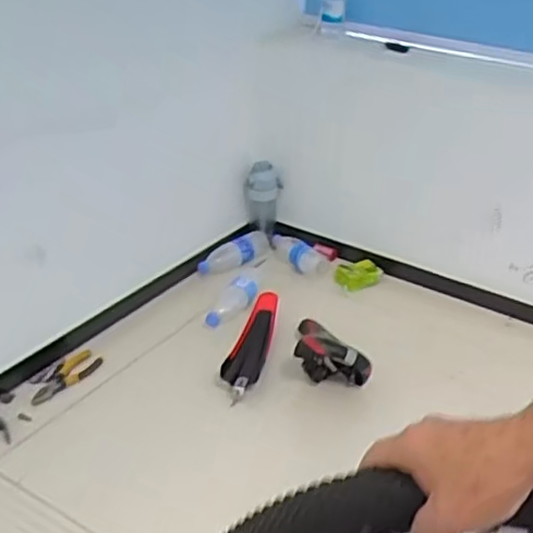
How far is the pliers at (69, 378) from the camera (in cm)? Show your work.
Edge pixels: (30, 400), (103, 358)
Actual size across the line of sight ≈ 16.2 cm
Size in the image = sqrt((103 - 30)^2 + (400 - 358)^2) = 84 px
Focal length ≈ 680 px
Distance from the camera = focal length * actual size / size in the image = 680 * 16.2 / 84 = 131.1 cm
